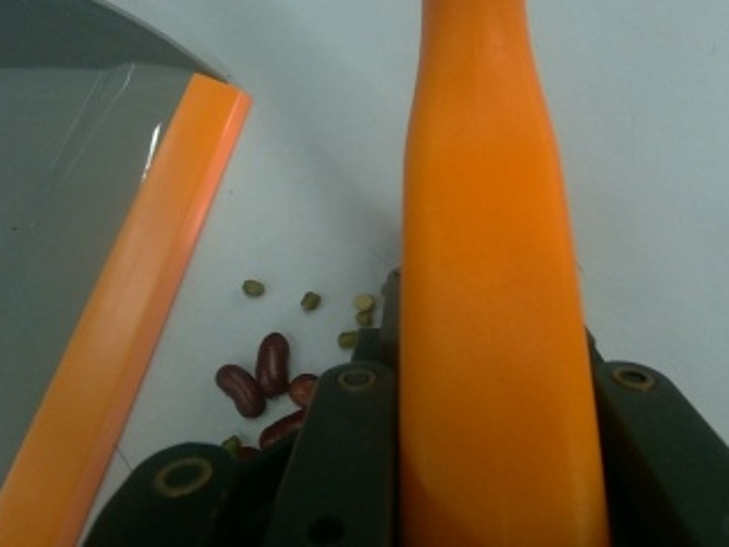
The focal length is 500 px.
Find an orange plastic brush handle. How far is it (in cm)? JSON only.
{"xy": [500, 436], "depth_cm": 6.3}
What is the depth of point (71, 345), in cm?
12.1
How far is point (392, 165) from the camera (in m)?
0.143
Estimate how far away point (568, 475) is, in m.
0.062
